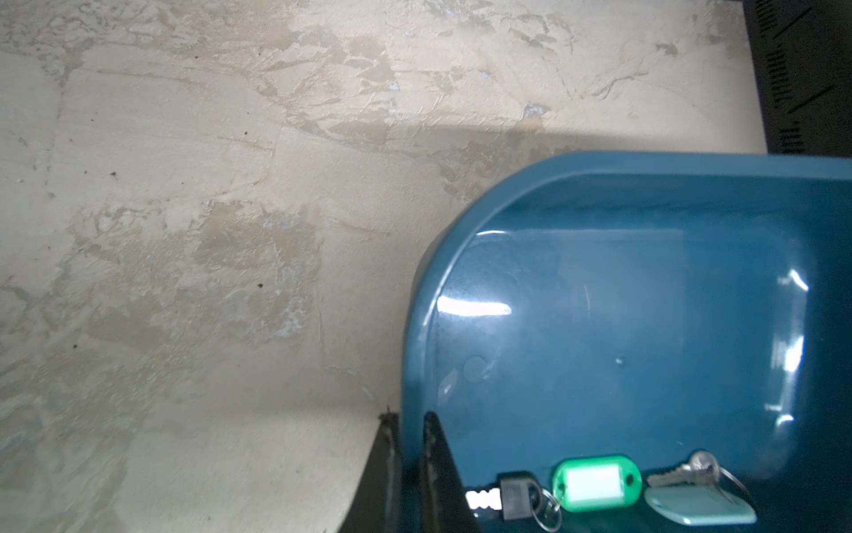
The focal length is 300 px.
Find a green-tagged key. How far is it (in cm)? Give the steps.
Pixel: (596, 483)
Edges: (553, 488), (641, 479)
Size in the image = sqrt((641 - 553)**2 + (488 - 479)**2) = 88 px
True size ~ 4.6 cm
Depth = focal length * true size / size in the image = 300 * 4.6 / 88 = 15.7 cm
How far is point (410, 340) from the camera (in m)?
0.078
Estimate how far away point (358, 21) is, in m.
0.239
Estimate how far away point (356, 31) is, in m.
0.236
